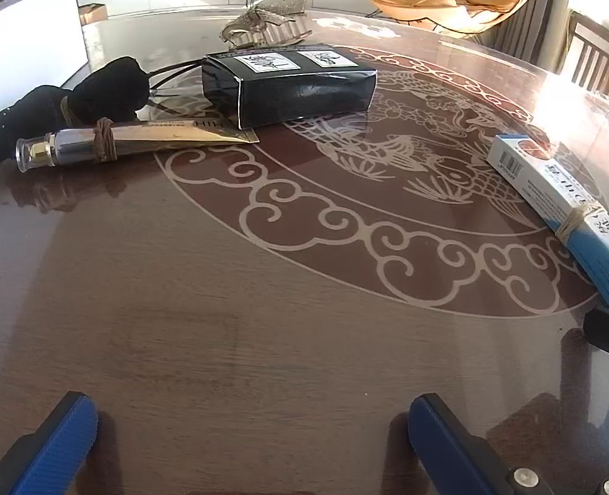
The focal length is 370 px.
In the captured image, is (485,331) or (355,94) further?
(355,94)

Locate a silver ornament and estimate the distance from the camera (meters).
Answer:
(265, 24), 0.267 meters

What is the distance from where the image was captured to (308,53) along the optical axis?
9.30 inches

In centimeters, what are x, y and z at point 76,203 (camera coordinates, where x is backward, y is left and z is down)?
(-16.8, 11.7, -2.6)

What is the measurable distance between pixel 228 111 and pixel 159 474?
7.74 inches

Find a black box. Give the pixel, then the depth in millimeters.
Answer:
(289,88), 214 millimeters

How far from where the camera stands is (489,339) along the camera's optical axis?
140 millimetres

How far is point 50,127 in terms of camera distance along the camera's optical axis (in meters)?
0.18

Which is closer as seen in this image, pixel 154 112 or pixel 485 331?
pixel 485 331

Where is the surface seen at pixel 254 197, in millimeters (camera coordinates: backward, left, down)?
(-180, 24, -25)

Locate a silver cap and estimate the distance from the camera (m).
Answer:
(73, 145), 0.170 m

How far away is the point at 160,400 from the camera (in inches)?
4.30

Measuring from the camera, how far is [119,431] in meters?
0.10

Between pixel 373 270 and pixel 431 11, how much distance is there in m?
1.91

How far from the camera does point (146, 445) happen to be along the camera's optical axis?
0.10 meters

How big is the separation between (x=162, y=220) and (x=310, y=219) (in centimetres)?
6.9

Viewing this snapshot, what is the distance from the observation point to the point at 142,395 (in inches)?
4.30

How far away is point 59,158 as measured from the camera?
170 mm

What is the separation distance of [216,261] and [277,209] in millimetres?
41

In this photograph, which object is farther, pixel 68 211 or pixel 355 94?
pixel 355 94
